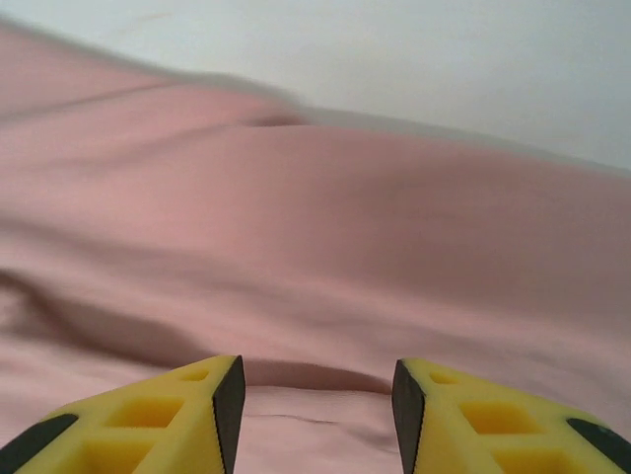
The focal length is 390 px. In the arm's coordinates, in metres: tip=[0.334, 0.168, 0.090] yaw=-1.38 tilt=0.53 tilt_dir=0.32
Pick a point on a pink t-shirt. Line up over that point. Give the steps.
Pink t-shirt: at (315, 248)
Spot straight below the gripper: (331, 324)
Error right in the image ≈ -0.007 m
Error up in the image ≈ 0.033 m
Image right, in the arm's axes = (cos(yaw), sin(yaw)) = (cos(-1.38), sin(-1.38)) = (0.190, -0.982)
Image up, in the arm's axes = (-sin(yaw), cos(yaw)) = (0.982, 0.190)
Move = error right · image right + error up · image up = -0.007 · (0.190, -0.982) + 0.033 · (0.982, 0.190) = (0.031, 0.013) m
New position = tip + move = (0.334, 0.168) + (0.031, 0.013) = (0.365, 0.181) m
Length of the move = √(0.031² + 0.013²) = 0.034 m
Lined up before the move (within 0.02 m)? 0.034 ≥ 0.02, so no
